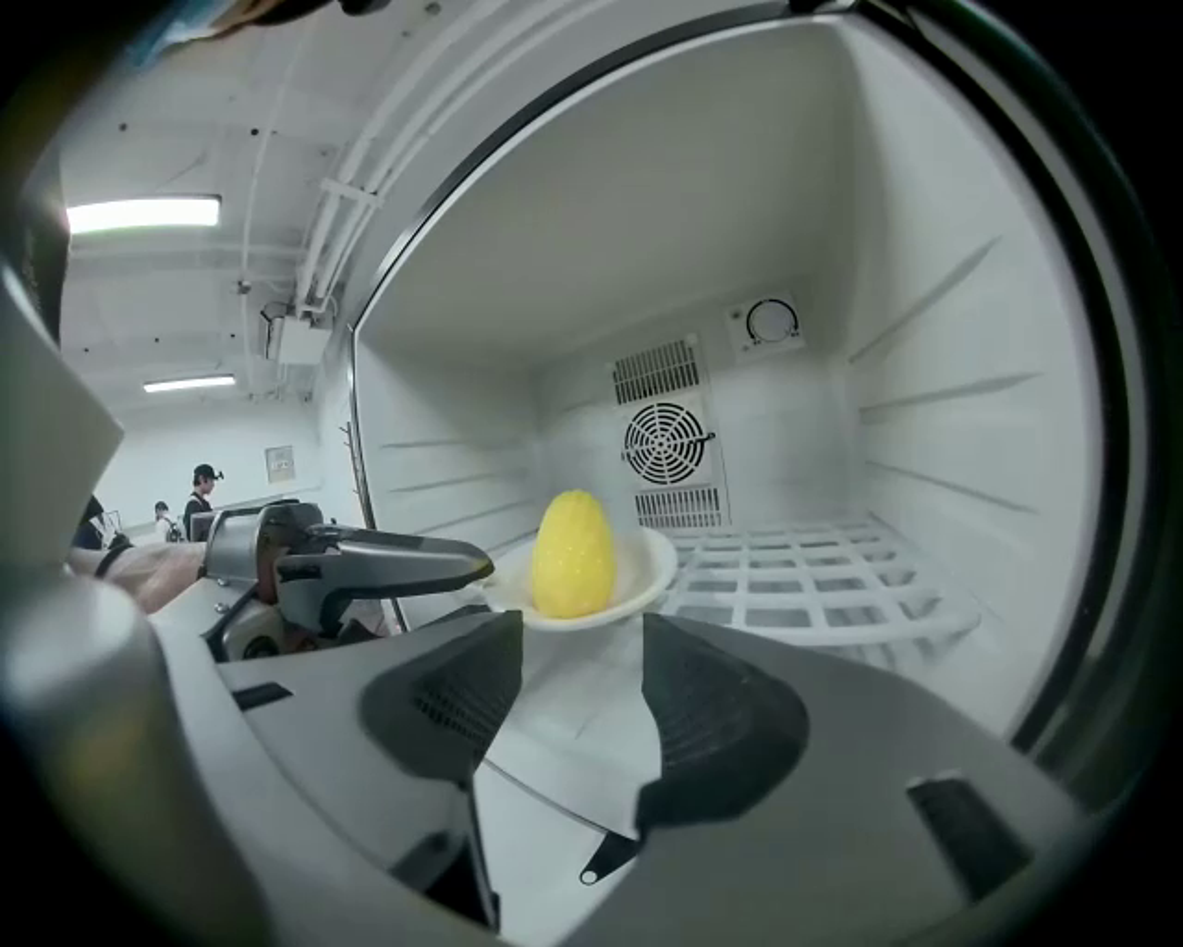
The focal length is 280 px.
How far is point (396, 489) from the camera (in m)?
0.219
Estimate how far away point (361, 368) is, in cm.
19.8
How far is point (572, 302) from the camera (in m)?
0.228
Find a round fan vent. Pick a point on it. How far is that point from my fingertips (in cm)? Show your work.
Where the fingertips would meet: at (567, 603), depth ≈ 10.7 cm
Round fan vent: at (668, 439), depth ≈ 27.1 cm
Ahead = object depth - fingertip depth = 27.1 - 10.7 = 16.4 cm
Right of the fingertips ≈ 9.0 cm
Down from the fingertips ≈ -8.6 cm
Total distance = sqrt(ahead^2 + right^2 + down^2) = sqrt(16.4^2 + 9.0^2 + (-8.6)^2) = 20.6 cm
